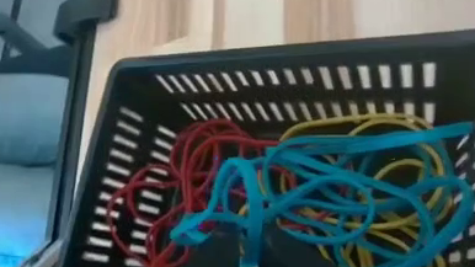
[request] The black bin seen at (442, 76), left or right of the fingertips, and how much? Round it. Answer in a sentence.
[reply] The left-right offset of the black bin seen at (442, 76) with respect to the end effector is 7 centimetres to the right.
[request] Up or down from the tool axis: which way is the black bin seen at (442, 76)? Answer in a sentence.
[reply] To aim directly at the black bin seen at (442, 76), the end effector must shift, in its own frame, up.
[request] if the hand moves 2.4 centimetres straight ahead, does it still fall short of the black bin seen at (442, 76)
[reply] Yes
